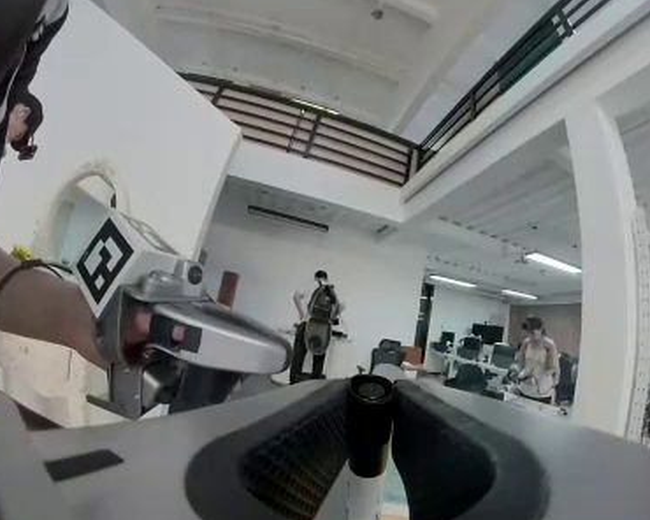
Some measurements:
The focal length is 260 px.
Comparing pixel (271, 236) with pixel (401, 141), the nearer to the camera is pixel (401, 141).
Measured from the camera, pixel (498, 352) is 4.26 metres away.
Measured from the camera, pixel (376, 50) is 4.35 metres away.
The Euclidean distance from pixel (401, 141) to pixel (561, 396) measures 5.69 metres.
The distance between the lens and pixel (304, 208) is 4.25 metres.
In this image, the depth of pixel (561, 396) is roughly 3.62 metres.
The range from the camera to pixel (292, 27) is 4.29 metres.
